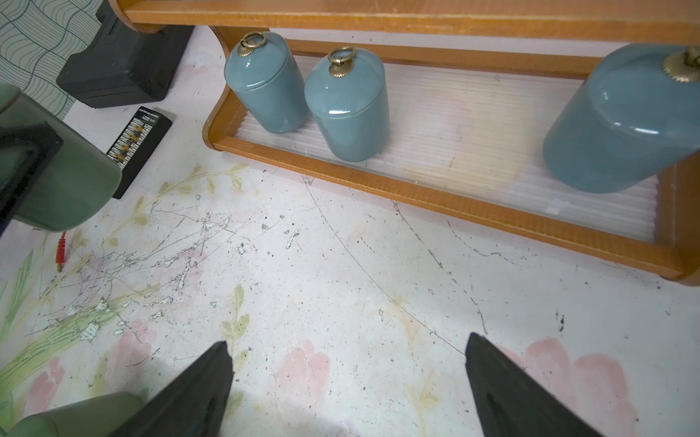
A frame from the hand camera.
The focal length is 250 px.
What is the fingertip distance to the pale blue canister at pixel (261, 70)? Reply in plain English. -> 10.0 inches in a straight line.
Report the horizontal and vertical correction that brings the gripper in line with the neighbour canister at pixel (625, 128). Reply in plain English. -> Needs 6.8 inches right and 2.5 inches up to point at the neighbour canister at pixel (625, 128).
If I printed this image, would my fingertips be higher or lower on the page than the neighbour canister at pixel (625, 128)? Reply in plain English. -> The fingertips are lower in the image.
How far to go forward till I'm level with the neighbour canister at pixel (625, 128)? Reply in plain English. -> Looks like 3.8 inches.
